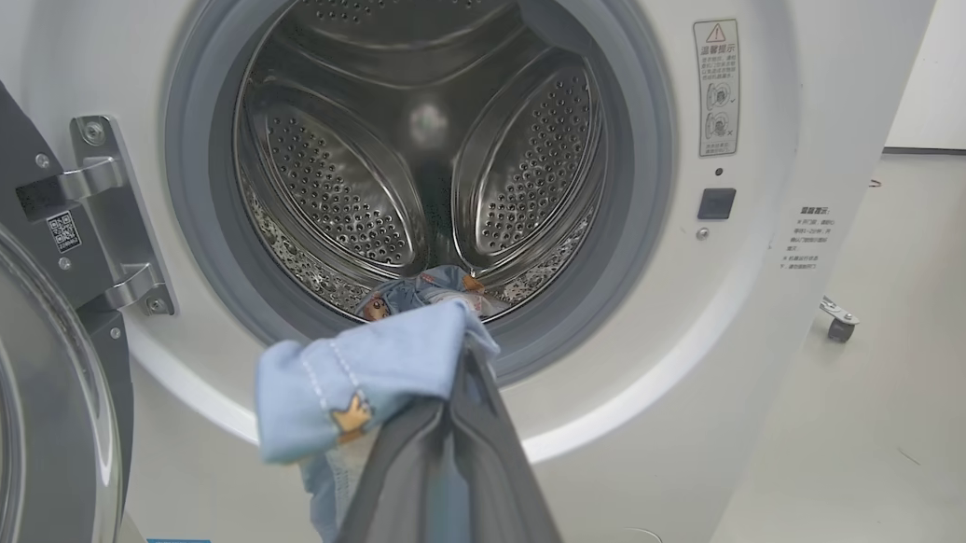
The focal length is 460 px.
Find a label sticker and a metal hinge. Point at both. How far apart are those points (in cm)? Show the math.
Label sticker: at (717, 40), depth ≈ 26.0 cm
Metal hinge: at (95, 185), depth ≈ 26.5 cm
Offset in the image plane ≈ 37.3 cm
Depth offset = 26.5 - 26.0 = 0.5 cm
Distance = √(offset in the image plane² + depth offset²) = √(37.3² + 0.5²) = 37.3 cm
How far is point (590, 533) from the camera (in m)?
0.469
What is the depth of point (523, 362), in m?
0.377
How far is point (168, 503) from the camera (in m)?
0.406
